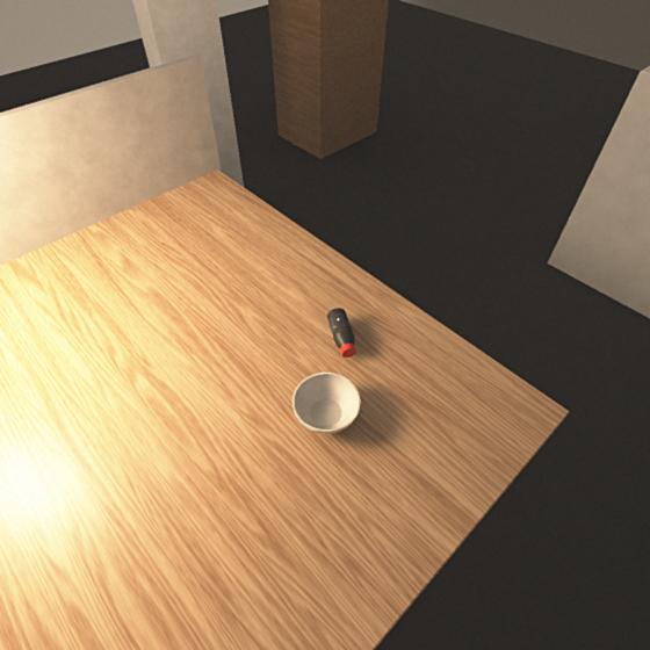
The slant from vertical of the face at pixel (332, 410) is 90°.
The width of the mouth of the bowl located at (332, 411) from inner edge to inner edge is 11.6 centimeters.
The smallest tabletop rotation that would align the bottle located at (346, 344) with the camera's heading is 13°.
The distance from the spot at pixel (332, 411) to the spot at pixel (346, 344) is 14.2 centimeters.
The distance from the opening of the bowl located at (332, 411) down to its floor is 4.3 centimeters.
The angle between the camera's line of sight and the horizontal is 49°.
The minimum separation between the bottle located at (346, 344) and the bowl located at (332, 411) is 6.8 centimeters.
